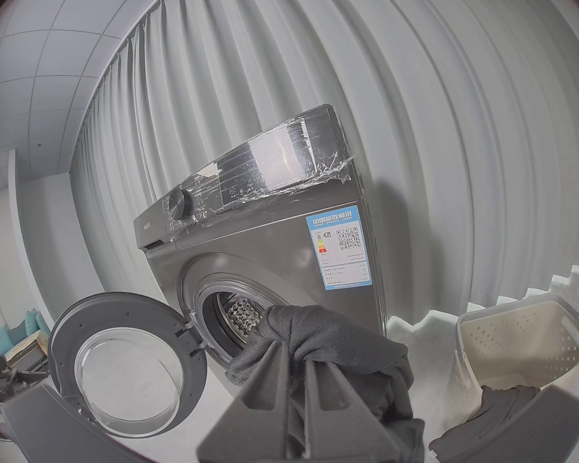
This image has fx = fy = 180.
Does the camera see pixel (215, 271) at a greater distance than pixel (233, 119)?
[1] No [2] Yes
[1]

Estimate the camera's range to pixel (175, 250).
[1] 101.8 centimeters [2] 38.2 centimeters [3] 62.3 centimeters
[2]

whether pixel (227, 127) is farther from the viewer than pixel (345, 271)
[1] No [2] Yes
[2]

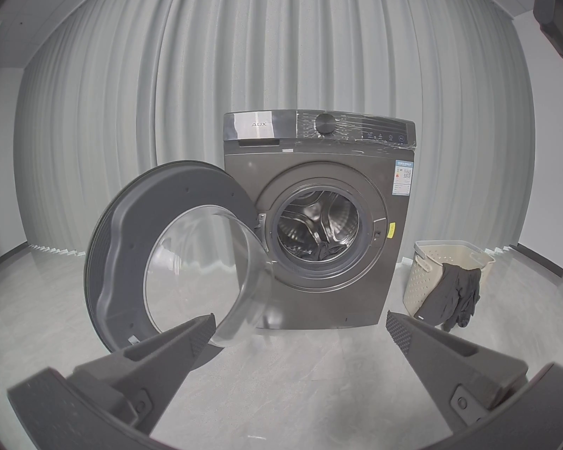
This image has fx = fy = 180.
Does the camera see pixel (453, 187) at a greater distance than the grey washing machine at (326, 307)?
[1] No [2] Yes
[2]

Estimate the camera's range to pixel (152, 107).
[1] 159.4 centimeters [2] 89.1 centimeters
[2]

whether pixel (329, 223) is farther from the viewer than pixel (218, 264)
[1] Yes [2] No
[1]

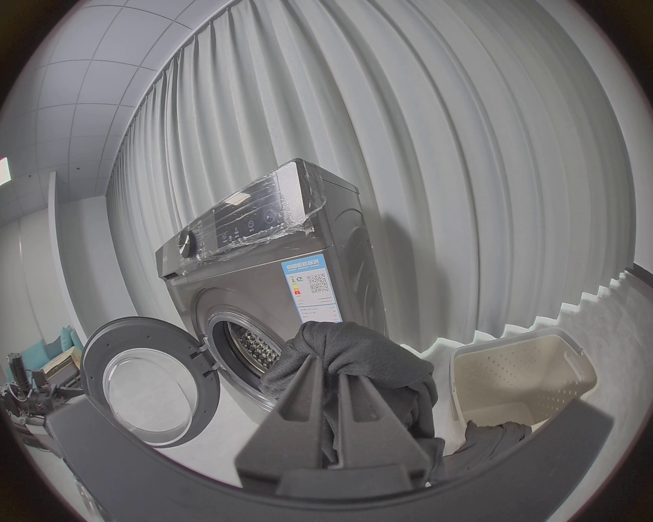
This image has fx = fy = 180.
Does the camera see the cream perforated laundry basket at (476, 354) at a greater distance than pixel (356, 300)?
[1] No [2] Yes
[2]

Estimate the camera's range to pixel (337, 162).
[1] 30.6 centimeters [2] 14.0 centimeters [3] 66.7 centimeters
[3]

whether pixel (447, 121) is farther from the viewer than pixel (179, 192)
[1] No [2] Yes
[1]

